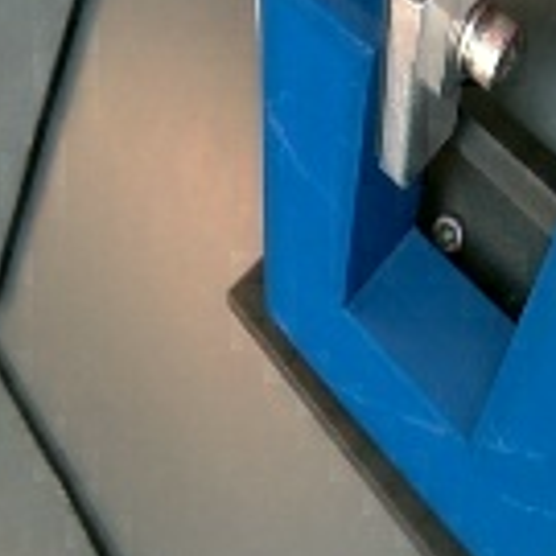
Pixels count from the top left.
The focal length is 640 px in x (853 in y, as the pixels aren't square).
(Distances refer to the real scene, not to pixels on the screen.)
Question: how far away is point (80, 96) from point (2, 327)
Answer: Roughly 115 millimeters.

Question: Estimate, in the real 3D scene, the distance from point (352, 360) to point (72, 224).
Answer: Roughly 191 millimeters.

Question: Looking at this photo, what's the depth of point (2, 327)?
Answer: Roughly 363 millimeters.

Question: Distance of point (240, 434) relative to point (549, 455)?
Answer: Roughly 157 millimeters.

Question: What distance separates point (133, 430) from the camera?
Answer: Roughly 307 millimeters.

